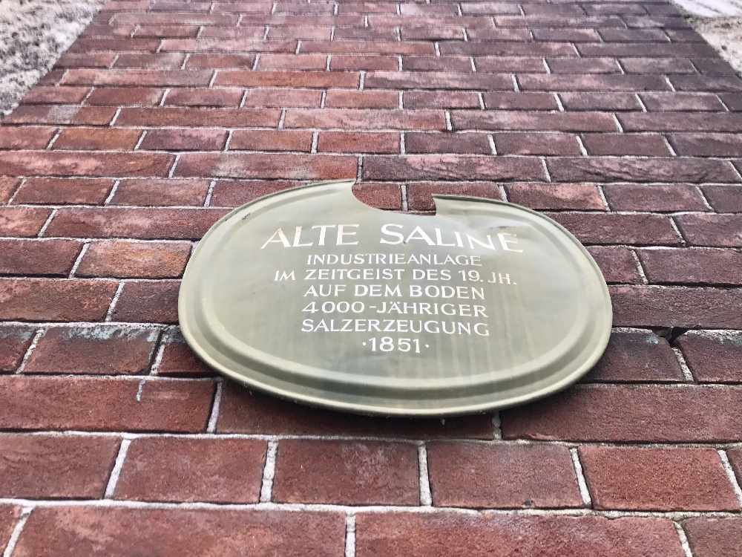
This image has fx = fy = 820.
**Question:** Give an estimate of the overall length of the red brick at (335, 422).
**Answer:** approx. 27.3 cm

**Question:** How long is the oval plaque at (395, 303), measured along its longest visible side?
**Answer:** approx. 46.0 cm

